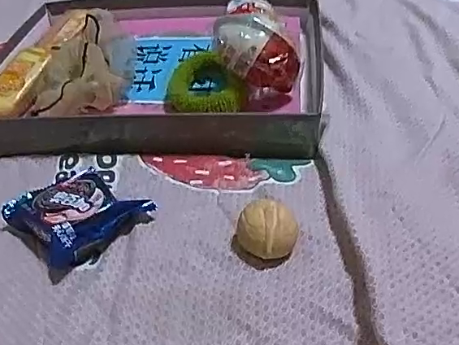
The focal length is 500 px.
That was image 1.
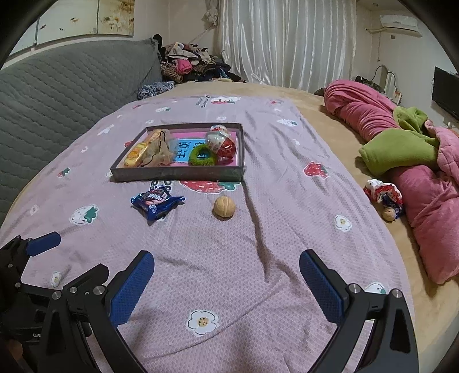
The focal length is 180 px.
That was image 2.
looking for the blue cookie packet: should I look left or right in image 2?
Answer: Left
